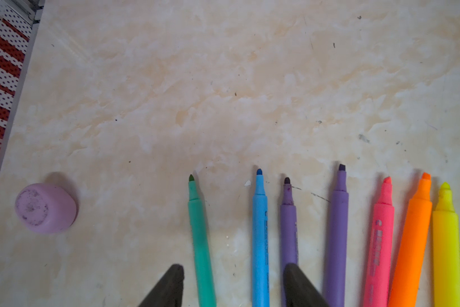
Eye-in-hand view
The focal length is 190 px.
- the purple pen seen at (337, 241) left/right from fingers: 9.3 cm to the right
- required lateral move for the blue pen seen at (260, 231): right
- the purple pen seen at (337, 241) offset from the gripper tips along pointing direction: 6.0 cm
- fingertip-to-teal pen seen at (201, 255) lateral offset: 2.9 cm to the left
- measured fingertip distance to the yellow pen seen at (446, 234): 19.2 cm
- end effector to the blue pen seen at (260, 231) axial: 7.0 cm
- depth at the teal pen seen at (201, 255): 18.1 cm
